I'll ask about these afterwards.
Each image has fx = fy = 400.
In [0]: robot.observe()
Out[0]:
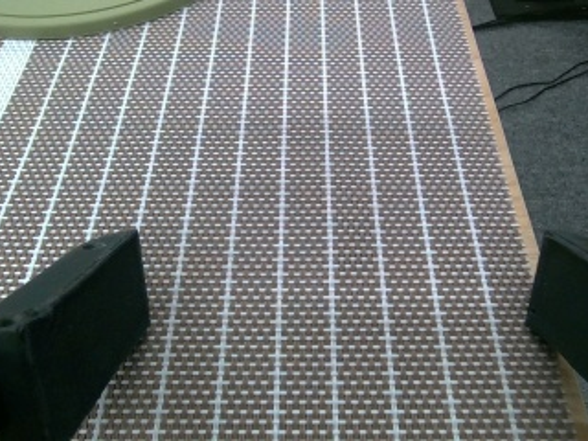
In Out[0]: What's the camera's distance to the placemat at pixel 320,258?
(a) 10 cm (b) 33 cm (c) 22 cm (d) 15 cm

a

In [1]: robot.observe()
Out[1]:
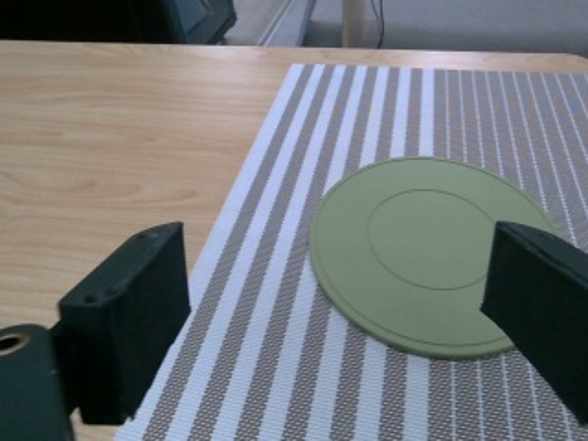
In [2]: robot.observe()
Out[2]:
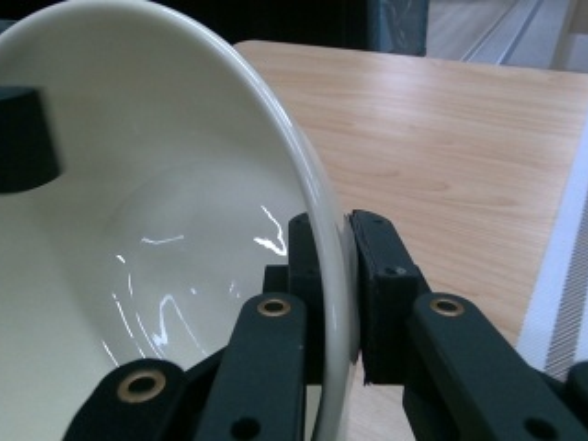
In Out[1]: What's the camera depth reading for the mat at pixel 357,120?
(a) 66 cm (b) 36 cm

b

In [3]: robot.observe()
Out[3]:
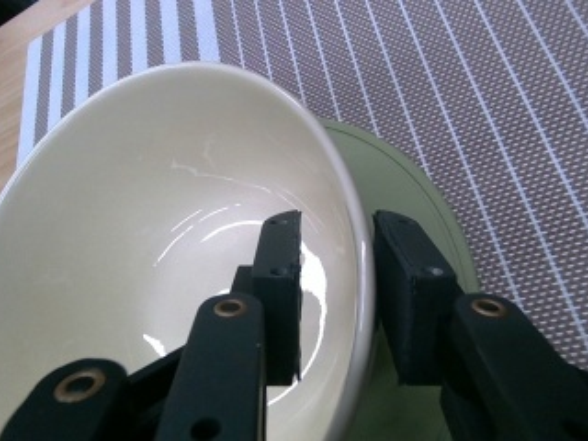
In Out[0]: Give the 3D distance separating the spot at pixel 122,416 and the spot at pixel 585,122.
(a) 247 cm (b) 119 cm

b

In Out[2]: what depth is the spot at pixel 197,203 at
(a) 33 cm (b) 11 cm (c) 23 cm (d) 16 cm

d

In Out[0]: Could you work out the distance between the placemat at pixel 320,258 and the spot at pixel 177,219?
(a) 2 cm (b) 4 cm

b

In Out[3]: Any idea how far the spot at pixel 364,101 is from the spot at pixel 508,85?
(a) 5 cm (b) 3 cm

a

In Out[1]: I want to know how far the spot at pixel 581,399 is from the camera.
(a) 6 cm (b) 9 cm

a

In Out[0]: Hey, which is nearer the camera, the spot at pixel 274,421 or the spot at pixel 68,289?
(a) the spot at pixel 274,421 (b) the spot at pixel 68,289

b

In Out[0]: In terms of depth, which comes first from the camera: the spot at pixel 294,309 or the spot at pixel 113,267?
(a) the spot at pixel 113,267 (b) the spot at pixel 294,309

a

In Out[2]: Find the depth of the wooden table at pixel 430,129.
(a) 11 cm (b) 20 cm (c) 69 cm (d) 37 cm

d

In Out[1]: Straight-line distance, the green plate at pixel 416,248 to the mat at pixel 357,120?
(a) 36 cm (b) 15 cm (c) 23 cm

b

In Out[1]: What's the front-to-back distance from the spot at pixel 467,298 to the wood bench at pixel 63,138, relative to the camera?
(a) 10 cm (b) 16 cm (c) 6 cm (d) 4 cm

b

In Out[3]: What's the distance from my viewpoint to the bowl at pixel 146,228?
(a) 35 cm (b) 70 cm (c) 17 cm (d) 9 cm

c

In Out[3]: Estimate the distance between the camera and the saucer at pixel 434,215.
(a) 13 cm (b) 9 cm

a

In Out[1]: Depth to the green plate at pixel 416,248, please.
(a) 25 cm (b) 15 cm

a

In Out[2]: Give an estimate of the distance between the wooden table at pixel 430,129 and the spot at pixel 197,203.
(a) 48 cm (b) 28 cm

b

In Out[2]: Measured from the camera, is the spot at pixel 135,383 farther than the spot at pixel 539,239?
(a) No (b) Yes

a

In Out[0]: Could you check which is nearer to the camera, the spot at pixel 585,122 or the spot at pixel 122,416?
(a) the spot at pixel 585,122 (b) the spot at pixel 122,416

b

